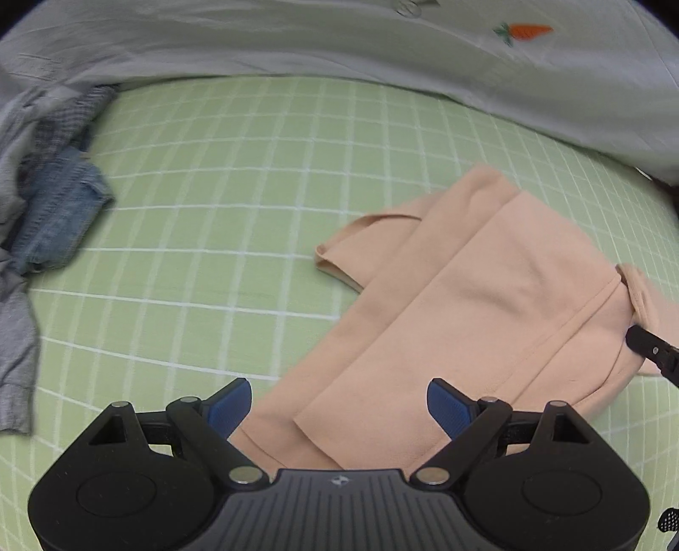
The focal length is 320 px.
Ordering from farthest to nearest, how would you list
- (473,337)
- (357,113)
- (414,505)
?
(357,113)
(473,337)
(414,505)

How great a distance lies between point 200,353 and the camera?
205 millimetres

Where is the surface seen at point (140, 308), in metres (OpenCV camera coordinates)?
(-0.157, 0.004, 0.214)

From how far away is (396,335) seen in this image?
0.690ft

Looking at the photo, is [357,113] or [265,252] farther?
[357,113]

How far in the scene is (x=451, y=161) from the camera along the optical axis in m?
0.289

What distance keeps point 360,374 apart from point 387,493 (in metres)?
0.144

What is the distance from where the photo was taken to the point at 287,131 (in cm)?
29.3

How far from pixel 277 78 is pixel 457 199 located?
11.61 inches

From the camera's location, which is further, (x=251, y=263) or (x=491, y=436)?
(x=251, y=263)

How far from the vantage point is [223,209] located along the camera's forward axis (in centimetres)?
25.1

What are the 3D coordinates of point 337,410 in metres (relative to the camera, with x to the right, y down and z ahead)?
(-0.001, 0.066, 0.189)

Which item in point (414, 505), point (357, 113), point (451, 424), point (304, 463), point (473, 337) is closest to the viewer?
point (414, 505)

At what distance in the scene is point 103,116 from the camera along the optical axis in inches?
12.36

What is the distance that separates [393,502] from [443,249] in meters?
0.218

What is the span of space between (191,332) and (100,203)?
0.574 feet

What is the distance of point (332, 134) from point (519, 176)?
212mm

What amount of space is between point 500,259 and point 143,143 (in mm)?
401

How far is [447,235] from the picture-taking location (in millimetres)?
244

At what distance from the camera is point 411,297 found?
0.737 feet

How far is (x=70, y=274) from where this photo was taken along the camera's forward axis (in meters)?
0.220

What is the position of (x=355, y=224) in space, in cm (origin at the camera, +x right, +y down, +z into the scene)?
(1.4, -6.3, 24.7)

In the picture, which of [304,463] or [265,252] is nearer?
[304,463]
